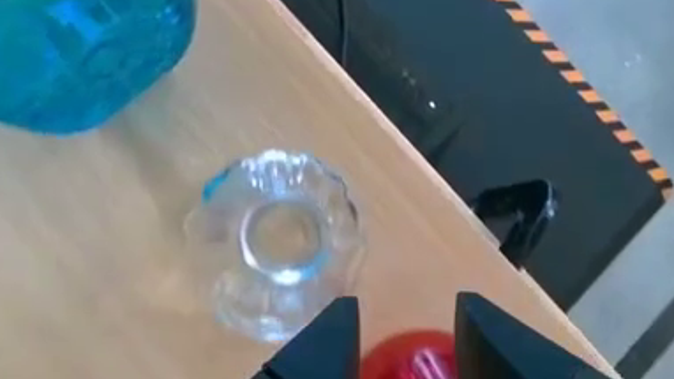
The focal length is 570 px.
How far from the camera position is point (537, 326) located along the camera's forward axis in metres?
0.255

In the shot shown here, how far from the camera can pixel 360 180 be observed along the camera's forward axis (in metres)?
0.251

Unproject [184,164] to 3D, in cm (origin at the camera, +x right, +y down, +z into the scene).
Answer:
(-6.3, -1.0, 24.1)

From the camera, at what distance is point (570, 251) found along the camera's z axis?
4.235ft

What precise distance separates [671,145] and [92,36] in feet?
4.982

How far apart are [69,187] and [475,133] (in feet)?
3.723

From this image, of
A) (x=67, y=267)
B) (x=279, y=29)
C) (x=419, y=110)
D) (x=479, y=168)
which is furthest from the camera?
(x=479, y=168)

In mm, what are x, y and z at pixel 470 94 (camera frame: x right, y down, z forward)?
(299, -212, 1290)

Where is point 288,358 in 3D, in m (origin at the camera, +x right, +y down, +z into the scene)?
(-0.006, 0.023, 0.077)

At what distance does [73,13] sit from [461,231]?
17.3cm

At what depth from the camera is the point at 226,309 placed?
237mm

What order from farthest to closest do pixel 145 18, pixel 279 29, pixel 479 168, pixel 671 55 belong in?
pixel 671 55 → pixel 479 168 → pixel 279 29 → pixel 145 18

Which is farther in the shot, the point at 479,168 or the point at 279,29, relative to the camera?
the point at 479,168

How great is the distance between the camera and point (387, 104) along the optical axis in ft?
2.614

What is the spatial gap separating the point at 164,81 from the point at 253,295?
0.096 meters

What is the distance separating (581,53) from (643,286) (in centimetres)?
57.9

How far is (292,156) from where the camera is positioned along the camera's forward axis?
246 millimetres

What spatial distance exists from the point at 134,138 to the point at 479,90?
114.9cm

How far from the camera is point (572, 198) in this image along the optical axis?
4.284 ft

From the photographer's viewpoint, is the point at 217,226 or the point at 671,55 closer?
the point at 217,226

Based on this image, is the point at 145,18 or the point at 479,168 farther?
the point at 479,168

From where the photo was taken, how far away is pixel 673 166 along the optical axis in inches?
54.41

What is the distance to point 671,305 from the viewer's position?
4.412 feet
